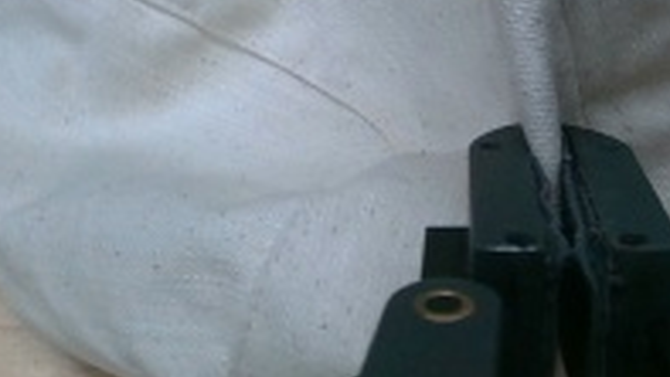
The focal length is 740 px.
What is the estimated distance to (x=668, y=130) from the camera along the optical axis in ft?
0.35

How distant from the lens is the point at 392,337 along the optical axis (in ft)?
0.22

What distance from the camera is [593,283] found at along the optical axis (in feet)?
0.25

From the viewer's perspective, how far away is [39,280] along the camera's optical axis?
0.16 metres

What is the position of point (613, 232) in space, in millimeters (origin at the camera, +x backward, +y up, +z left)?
(-75, -5, -29)

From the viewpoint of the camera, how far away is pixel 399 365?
0.06 metres

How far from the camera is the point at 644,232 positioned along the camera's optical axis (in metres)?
0.07

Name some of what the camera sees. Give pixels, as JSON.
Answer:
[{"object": "cap", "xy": [273, 22]}]

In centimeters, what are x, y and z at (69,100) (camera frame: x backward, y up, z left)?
(-17.5, 2.0, 5.7)

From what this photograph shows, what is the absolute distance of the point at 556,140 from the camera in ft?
0.31

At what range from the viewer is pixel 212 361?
0.13 metres
